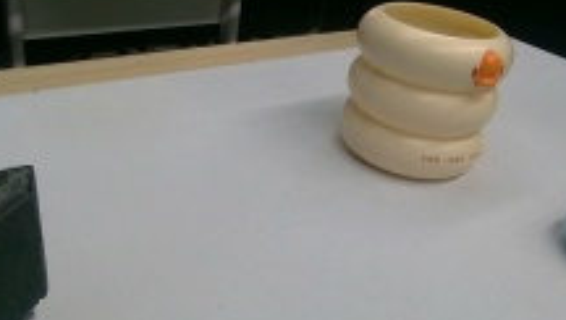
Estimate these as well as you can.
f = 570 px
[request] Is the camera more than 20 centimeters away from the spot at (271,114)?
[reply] yes
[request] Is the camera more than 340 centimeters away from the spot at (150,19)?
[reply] no
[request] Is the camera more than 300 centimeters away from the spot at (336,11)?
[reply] no
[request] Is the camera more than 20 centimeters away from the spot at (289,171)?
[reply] yes
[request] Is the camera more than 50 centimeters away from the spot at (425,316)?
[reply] no
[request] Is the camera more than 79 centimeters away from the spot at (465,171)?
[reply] no
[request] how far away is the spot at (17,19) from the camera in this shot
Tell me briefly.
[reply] Estimated at 154.3 centimeters.
